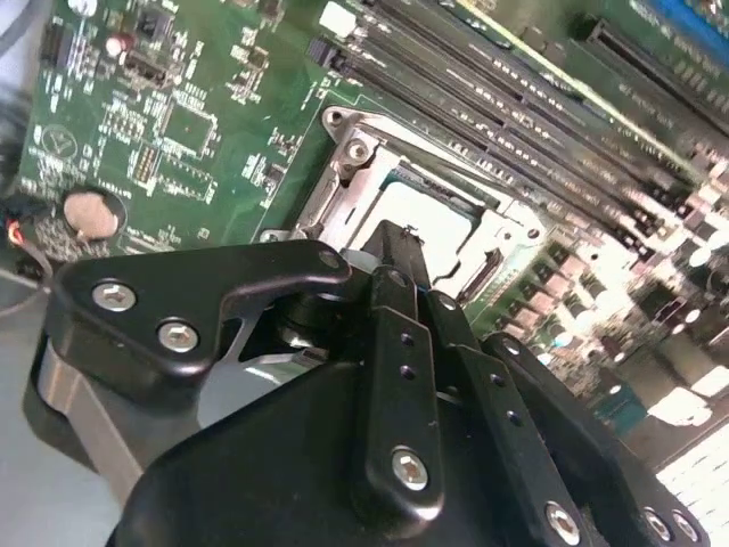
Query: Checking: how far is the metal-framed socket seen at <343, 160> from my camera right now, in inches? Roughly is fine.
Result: The camera is 7 inches from the metal-framed socket seen at <343, 160>.
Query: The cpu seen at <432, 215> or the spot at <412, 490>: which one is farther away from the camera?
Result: The cpu seen at <432, 215> is the farther one.
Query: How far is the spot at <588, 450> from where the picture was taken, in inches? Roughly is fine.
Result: I'd estimate 4 inches.
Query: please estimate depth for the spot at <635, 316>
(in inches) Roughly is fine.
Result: That's 9 inches.
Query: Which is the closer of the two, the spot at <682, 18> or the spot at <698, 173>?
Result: The spot at <682, 18>, I think.
